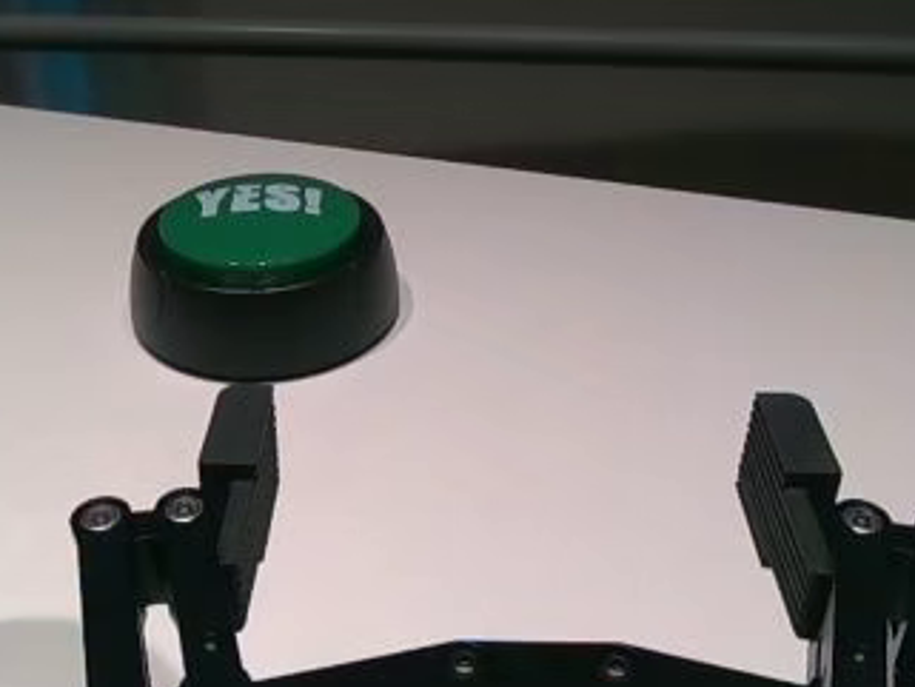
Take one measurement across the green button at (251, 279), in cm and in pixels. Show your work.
True size ≈ 8.3 cm
Edges: (132, 279), (397, 279)
Size in the image = 397 - 132 = 265 px
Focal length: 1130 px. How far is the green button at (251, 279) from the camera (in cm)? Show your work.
Distance from the camera = focal length * true size / size in the image = 1130 * 8.3 / 265 = 35.4 cm
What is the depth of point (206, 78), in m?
0.976
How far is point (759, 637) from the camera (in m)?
0.265
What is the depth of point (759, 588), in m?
0.276
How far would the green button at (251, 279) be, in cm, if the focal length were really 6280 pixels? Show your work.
Distance from the camera = focal length * true size / size in the image = 6280 * 8.3 / 265 = 196.7 cm
